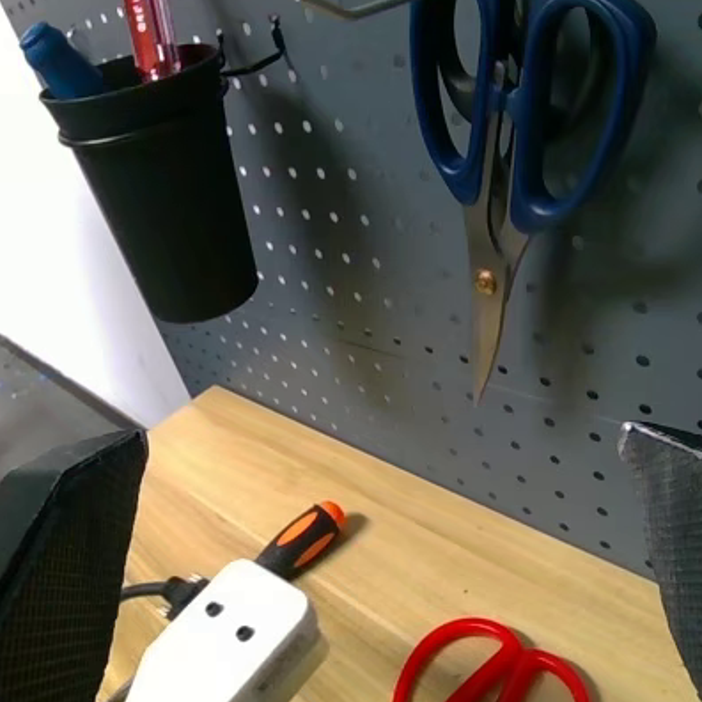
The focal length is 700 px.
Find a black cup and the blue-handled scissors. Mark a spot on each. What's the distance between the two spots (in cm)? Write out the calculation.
Black cup: pixel (149, 144), depth ≈ 31.6 cm
Blue-handled scissors: pixel (497, 183), depth ≈ 24.0 cm
Gap in the image plane ≈ 14.5 cm
Depth gap = 31.6 - 24.0 = 7.6 cm
Total distance = √(gap in the image plane² + depth gap²) = √(14.5² + 7.6²) = 16.4 cm
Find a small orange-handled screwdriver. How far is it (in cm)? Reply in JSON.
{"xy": [304, 539], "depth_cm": 42.8}
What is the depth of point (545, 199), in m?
0.227
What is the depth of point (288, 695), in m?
0.255
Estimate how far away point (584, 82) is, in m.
0.216
